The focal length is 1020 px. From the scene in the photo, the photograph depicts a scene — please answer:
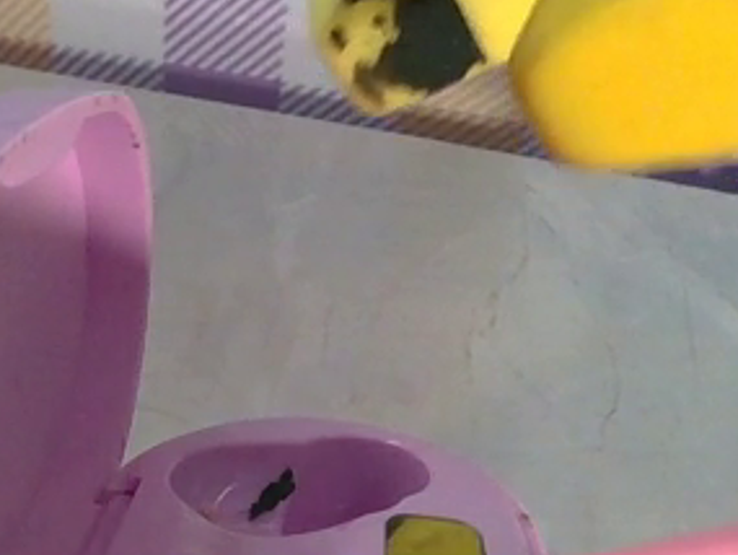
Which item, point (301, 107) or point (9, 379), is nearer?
point (9, 379)

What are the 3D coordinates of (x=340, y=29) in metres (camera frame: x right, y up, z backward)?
(-0.004, 0.031, -0.128)

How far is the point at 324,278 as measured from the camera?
0.506 m

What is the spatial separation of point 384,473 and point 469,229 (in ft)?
1.529

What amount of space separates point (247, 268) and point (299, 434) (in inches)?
16.00

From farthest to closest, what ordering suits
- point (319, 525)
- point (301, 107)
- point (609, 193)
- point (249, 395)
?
point (301, 107) > point (609, 193) > point (249, 395) > point (319, 525)

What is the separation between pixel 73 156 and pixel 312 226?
459mm

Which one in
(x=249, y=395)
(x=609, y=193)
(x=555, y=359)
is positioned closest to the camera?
(x=249, y=395)

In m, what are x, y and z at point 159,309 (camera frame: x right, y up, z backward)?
(-0.097, -0.015, -0.466)

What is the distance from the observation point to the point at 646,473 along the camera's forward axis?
0.418m

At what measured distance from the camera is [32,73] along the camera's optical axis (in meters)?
0.667

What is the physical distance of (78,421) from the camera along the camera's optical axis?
3.70 inches

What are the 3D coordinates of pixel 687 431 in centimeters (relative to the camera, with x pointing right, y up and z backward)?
(13.5, -6.6, -44.2)

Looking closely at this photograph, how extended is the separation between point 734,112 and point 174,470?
0.061 m

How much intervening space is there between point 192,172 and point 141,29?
0.203 m

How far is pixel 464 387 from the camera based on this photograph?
0.448 m

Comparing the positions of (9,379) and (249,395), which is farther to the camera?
(249,395)

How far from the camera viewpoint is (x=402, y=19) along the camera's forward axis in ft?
0.433

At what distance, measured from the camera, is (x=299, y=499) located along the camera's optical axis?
101 mm

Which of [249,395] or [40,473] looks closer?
[40,473]

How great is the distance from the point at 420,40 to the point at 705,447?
13.57 inches

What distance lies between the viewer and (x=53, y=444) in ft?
0.297

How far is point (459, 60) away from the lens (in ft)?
0.455
